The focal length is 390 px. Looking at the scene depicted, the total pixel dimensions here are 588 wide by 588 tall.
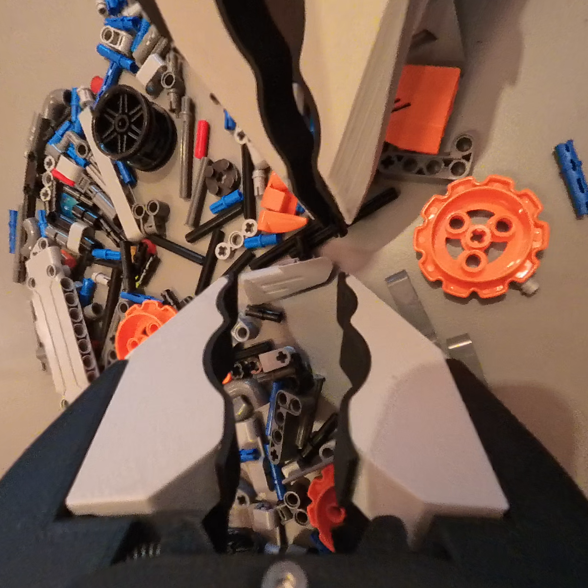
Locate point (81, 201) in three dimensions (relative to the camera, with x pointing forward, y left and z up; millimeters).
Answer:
(195, 107, 45)

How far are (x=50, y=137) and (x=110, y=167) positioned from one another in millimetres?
51

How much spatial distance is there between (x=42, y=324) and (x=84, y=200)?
6.6 centimetres

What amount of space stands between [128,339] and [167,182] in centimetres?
7.6

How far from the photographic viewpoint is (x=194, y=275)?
17.9cm

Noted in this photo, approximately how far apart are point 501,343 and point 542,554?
0.302 feet

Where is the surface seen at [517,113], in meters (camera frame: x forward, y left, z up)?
(0.136, -0.075, 0.060)

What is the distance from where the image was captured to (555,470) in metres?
0.066

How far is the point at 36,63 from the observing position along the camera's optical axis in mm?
212

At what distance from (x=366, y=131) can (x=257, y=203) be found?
0.255 feet

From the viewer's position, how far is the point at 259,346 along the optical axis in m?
0.163

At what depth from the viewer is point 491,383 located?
0.137 m

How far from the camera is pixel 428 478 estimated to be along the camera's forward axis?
6.4 centimetres

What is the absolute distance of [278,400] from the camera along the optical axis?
0.156 m

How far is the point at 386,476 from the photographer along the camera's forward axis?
0.212 feet

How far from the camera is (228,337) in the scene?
105mm

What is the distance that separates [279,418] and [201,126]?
0.427 ft

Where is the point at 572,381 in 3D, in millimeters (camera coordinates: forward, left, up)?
(128, -93, -30)
